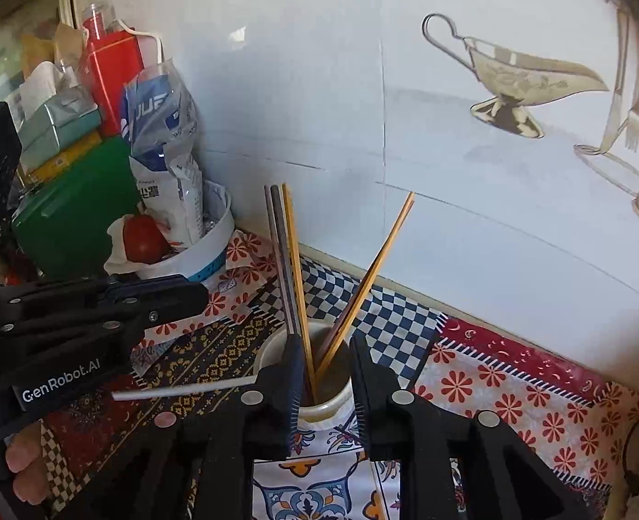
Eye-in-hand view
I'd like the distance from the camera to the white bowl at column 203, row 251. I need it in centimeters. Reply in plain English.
35.8 cm.
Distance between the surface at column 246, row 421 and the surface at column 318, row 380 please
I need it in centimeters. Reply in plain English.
19.7 cm
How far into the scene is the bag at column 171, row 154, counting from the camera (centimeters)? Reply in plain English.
Around 26.3 cm.
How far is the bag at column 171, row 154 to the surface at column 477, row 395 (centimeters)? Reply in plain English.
They're about 43.3 cm apart.
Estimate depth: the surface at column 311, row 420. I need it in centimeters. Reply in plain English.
19.2 cm or so.
